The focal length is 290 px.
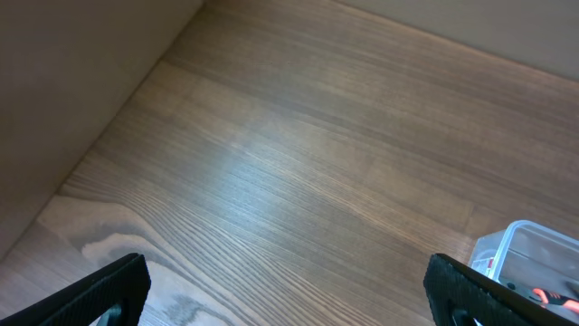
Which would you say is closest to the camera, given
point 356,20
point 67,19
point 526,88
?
point 67,19

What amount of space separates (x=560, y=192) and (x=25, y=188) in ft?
2.721

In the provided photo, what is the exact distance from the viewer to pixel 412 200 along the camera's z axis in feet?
1.494

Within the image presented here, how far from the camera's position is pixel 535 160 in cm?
45.8

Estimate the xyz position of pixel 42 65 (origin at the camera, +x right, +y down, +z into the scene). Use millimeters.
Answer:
(-345, -136, 404)

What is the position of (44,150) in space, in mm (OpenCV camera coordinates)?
(-390, -20, 461)

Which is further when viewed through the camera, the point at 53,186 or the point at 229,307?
the point at 53,186

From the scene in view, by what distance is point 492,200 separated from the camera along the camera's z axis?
1.457 feet

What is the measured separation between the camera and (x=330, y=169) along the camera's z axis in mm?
485

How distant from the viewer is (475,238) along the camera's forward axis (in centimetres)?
42.9

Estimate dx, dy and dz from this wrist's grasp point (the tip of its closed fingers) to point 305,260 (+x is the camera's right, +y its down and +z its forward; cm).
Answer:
(2.3, 11.1, 34.6)

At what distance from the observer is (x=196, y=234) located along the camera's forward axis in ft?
1.539

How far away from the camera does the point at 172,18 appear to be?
0.574m

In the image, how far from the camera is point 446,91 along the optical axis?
512 millimetres

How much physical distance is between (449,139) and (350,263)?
25.9 cm

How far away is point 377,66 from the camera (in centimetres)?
54.2

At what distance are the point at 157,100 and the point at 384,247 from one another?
48.2 cm

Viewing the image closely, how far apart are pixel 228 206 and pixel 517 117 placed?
19.76 inches

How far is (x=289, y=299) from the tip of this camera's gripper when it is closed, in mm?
369

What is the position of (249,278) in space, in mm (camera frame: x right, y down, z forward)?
(-62, 172, 441)

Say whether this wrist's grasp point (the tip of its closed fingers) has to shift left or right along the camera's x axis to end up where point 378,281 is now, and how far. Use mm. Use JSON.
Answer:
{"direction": "right", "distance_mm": 128}

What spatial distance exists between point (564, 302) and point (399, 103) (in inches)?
14.24

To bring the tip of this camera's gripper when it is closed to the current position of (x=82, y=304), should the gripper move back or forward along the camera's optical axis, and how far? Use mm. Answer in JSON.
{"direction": "back", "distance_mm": 29}

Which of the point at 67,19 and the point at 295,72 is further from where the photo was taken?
the point at 295,72

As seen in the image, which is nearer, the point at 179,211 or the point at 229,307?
the point at 229,307

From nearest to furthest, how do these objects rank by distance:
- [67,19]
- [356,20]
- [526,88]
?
[67,19] < [526,88] < [356,20]

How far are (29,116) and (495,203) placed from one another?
0.699 meters
